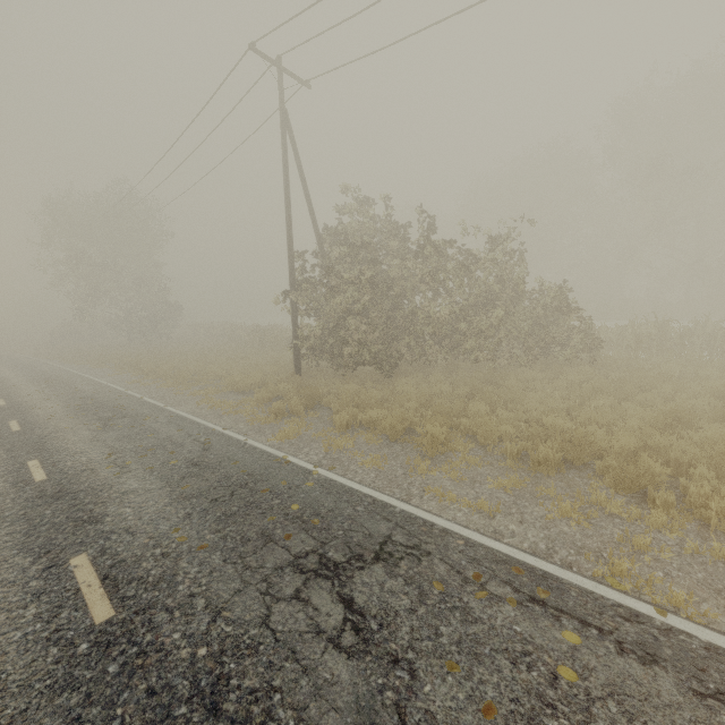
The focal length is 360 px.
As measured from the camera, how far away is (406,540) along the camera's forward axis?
4750 millimetres

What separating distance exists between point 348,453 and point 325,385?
17.0 ft

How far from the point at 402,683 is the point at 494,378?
10.6 metres

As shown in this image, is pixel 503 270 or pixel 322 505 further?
pixel 503 270

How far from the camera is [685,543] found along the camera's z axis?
4.63 m

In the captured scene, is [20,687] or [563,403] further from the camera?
[563,403]

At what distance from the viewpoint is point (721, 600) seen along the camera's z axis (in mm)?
3787

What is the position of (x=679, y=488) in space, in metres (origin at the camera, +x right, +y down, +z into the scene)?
(5.08, 2.03, 5.81)

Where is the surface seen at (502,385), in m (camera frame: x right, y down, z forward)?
(4.68, 0.78, 12.13)

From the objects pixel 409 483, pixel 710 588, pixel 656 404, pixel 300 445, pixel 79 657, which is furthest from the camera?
pixel 656 404

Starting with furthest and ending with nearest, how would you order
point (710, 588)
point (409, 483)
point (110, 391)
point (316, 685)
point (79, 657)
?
point (110, 391) → point (409, 483) → point (710, 588) → point (79, 657) → point (316, 685)

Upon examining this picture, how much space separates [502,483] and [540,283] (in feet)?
32.4

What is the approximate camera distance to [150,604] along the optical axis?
12.9ft

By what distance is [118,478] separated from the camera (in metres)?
6.98

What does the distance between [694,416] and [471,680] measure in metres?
7.81

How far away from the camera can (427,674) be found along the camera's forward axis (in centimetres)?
303

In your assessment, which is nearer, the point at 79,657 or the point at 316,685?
the point at 316,685

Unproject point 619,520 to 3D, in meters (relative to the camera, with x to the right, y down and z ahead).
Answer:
(3.64, 2.24, 5.15)

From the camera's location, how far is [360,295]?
1275 cm

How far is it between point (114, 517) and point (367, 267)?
9736mm

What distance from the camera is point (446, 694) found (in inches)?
113

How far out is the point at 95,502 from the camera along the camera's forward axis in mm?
6148
